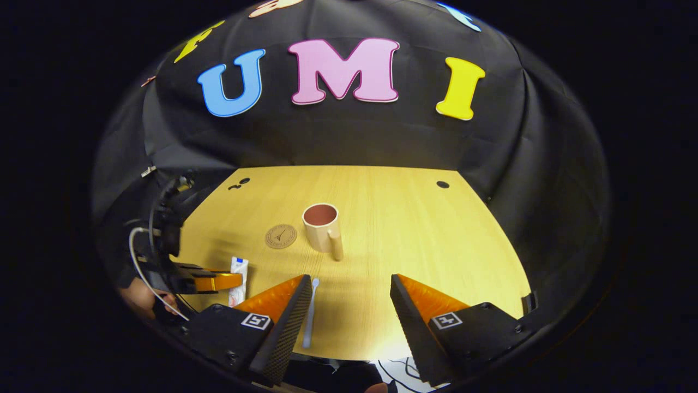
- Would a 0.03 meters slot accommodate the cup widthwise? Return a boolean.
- False
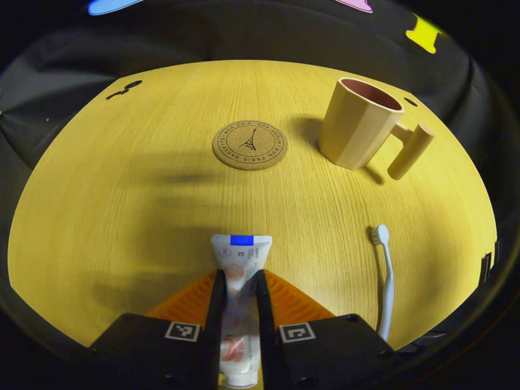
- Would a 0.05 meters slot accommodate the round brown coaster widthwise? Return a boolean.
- False
